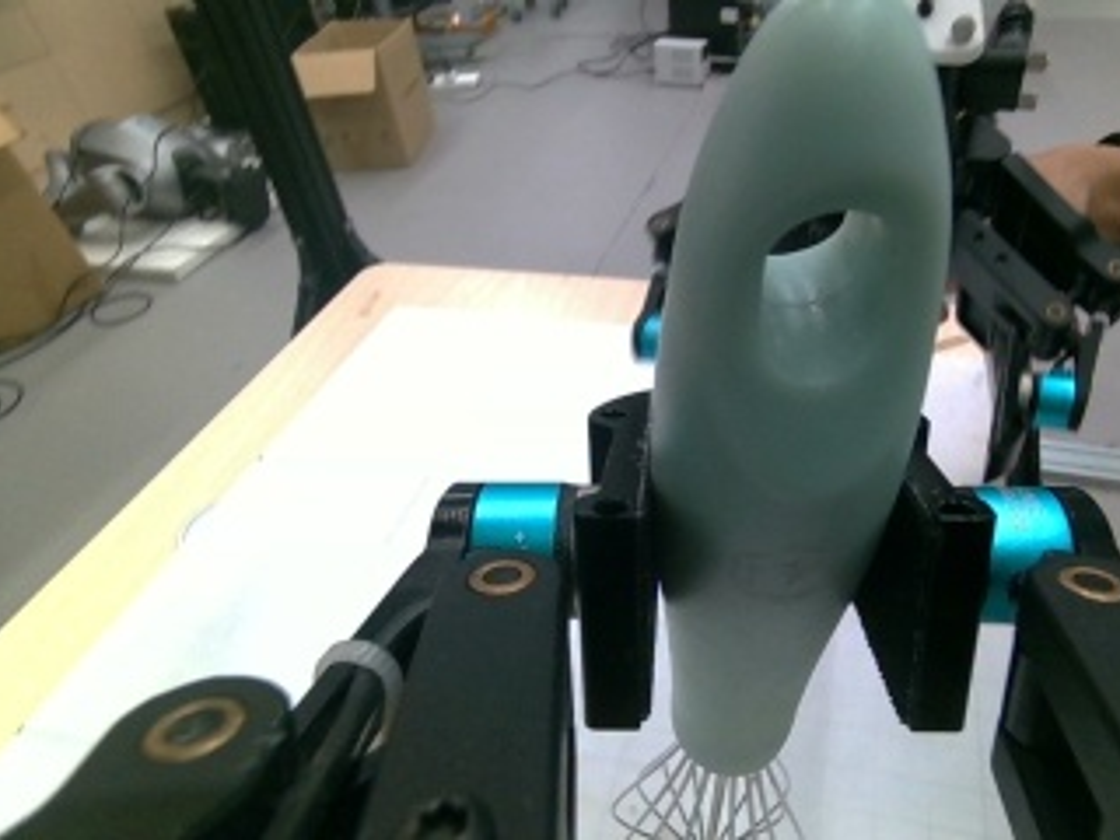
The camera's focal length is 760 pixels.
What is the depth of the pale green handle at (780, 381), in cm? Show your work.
Real size ≈ 2.7 cm
Opposite edges: (659, 360), (917, 406)
Size in the image = sqrt((917 - 659)^2 + (406 - 360)^2) = 262 px
Depth = focal length * real size / size in the image = 760 * 2.7 / 262 = 7.8 cm
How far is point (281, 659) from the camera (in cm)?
40.7
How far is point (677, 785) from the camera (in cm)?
34.4
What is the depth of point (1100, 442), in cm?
133.5
